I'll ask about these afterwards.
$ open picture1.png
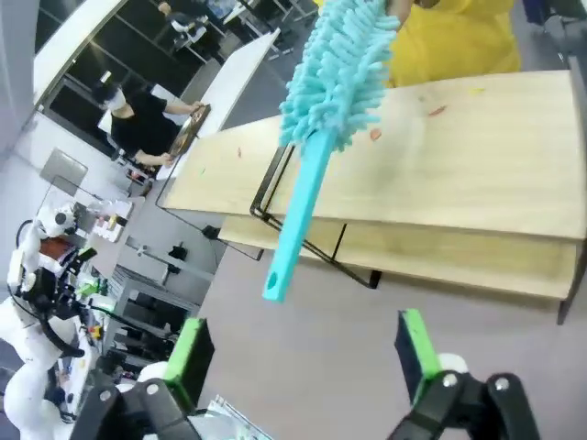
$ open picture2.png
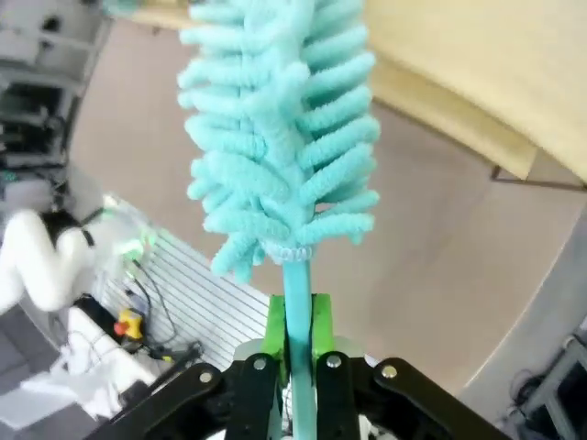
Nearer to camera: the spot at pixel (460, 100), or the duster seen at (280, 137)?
duster seen at (280, 137)
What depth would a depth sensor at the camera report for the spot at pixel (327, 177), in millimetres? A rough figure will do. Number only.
101
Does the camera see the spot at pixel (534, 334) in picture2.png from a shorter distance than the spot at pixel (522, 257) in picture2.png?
no
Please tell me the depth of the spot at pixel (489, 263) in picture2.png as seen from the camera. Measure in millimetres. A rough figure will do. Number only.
537
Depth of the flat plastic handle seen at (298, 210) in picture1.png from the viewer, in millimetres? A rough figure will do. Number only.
261
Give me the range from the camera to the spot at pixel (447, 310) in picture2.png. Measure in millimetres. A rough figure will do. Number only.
577
